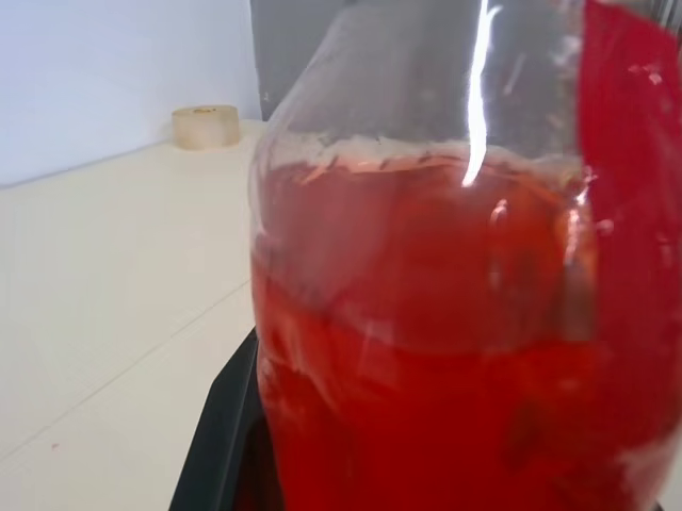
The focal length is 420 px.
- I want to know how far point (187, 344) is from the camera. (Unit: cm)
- About 25.8 centimetres.
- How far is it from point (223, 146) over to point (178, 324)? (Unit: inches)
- About 17.5 inches.
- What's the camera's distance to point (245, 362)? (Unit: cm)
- About 7.1 centimetres.
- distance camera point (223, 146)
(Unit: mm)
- About 654 millimetres.
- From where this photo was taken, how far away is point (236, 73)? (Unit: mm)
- About 766 millimetres.
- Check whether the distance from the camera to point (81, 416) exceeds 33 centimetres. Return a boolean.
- False
